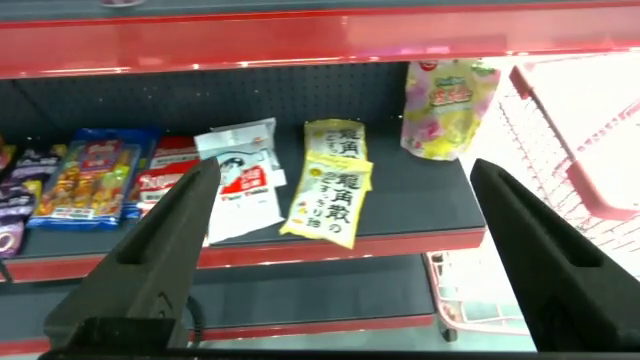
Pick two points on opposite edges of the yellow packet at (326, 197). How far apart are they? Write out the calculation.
Physical size ≈ 12.3 cm
Opposite edges: (297, 190), (360, 206)
Size in pixels = √((360 - 297)² + (206 - 190)²) = 65 px
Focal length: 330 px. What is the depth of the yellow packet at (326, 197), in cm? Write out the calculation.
Depth = focal length × physical size / size in pixels = 330 × 12.3 / 65 = 62.4 cm
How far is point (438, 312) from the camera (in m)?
0.900
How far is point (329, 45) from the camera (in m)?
0.268
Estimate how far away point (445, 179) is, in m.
0.677
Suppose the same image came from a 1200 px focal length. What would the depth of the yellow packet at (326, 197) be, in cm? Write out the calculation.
Depth = focal length × physical size / size in pixels = 1200 × 12.3 / 65 = 227.1 cm
